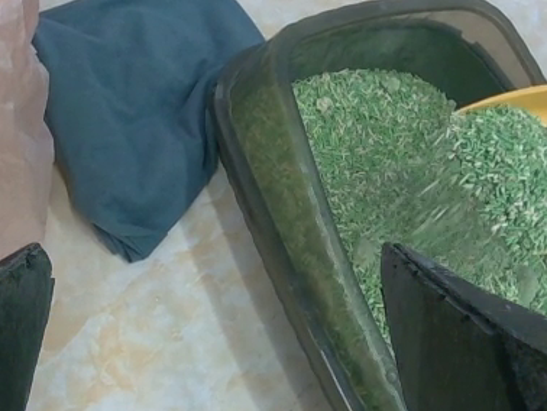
### my fingertips and the blue cloth seen at [133, 54]: how far apart in cm?
29.9 centimetres

### my fingertips and the litter box seen at [455, 41]: how far apart in cm?
37.3 centimetres

